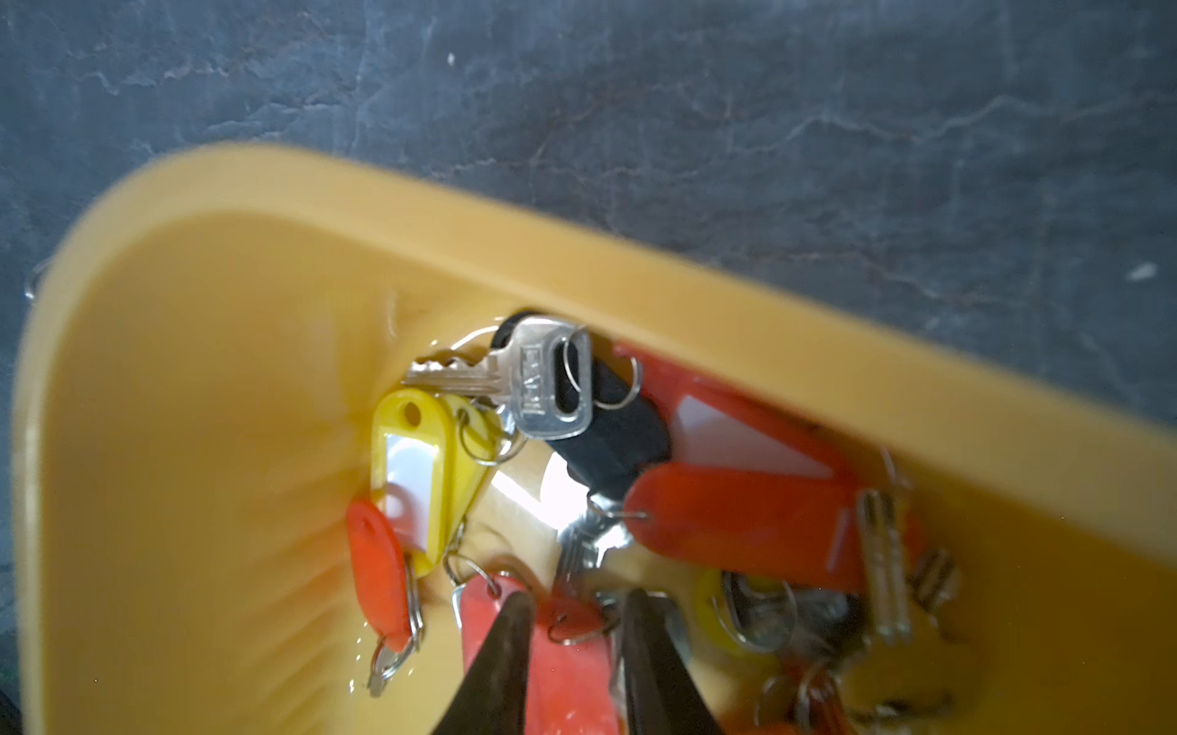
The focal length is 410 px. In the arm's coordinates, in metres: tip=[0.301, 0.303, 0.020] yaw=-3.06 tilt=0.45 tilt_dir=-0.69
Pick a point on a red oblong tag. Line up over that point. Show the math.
Red oblong tag: pixel (561, 675)
Going straight down, the gripper lands at: (587, 583)
Offset right in the picture: about -0.004 m
Offset up in the picture: about -0.019 m
Picture right, in the arm's axes = (cos(yaw), sin(yaw)) = (cos(-3.06), sin(-3.06)) = (-0.997, -0.082)
Picture up, in the arm's axes = (-sin(yaw), cos(yaw)) = (0.082, -0.997)
Move = offset right * picture right + offset up * picture up = -0.004 * (-0.997, -0.082) + (-0.019) * (0.082, -0.997) = (0.002, 0.019) m
Target = tip + move = (0.301, 0.303) + (0.002, 0.019) = (0.303, 0.322) m
Length of the move = sqrt(0.002^2 + 0.019^2) = 0.019 m
Lined up before moving (within 0.02 m)? 0.019 < 0.02, so yes
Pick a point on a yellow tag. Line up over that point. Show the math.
Yellow tag: pixel (414, 471)
Going straight down, the gripper lands at: (587, 583)
Offset right in the picture: about -0.044 m
Offset up in the picture: about 0.024 m
Picture right, in the arm's axes = (cos(yaw), sin(yaw)) = (cos(-3.06), sin(-3.06)) = (-0.997, -0.082)
Picture up, in the arm's axes = (-sin(yaw), cos(yaw)) = (0.082, -0.997)
Move = offset right * picture right + offset up * picture up = -0.044 * (-0.997, -0.082) + 0.024 * (0.082, -0.997) = (0.046, -0.020) m
Target = tip + move = (0.301, 0.303) + (0.046, -0.020) = (0.347, 0.283) m
Length of the move = sqrt(0.046^2 + (-0.020)^2) = 0.050 m
Lined up before moving (within 0.02 m)? 0.050 >= 0.02, so no
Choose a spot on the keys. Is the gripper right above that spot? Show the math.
Keys: pixel (552, 394)
Going straight down, the gripper lands at: (587, 583)
Offset right in the picture: about -0.006 m
Offset up in the picture: about 0.046 m
Picture right, in the arm's axes = (cos(yaw), sin(yaw)) = (cos(-3.06), sin(-3.06)) = (-0.997, -0.082)
Picture up, in the arm's axes = (-sin(yaw), cos(yaw)) = (0.082, -0.997)
Move = offset right * picture right + offset up * picture up = -0.006 * (-0.997, -0.082) + 0.046 * (0.082, -0.997) = (0.010, -0.045) m
Target = tip + move = (0.301, 0.303) + (0.010, -0.045) = (0.311, 0.258) m
Length of the move = sqrt(0.010^2 + (-0.045)^2) = 0.046 m
Lined up (within 0.02 m)? 0.046 >= 0.02, so no
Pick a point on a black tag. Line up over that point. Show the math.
Black tag: pixel (610, 433)
Going straight down, the gripper lands at: (587, 583)
Offset right in the picture: about 0.007 m
Offset up in the picture: about 0.039 m
Picture right, in the arm's axes = (cos(yaw), sin(yaw)) = (cos(-3.06), sin(-3.06)) = (-0.997, -0.082)
Picture up, in the arm's axes = (-sin(yaw), cos(yaw)) = (0.082, -0.997)
Move = offset right * picture right + offset up * picture up = 0.007 * (-0.997, -0.082) + 0.039 * (0.082, -0.997) = (-0.004, -0.039) m
Target = tip + move = (0.301, 0.303) + (-0.004, -0.039) = (0.297, 0.264) m
Length of the move = sqrt((-0.004)^2 + (-0.039)^2) = 0.039 m
Lined up before moving (within 0.02 m)? 0.039 >= 0.02, so no
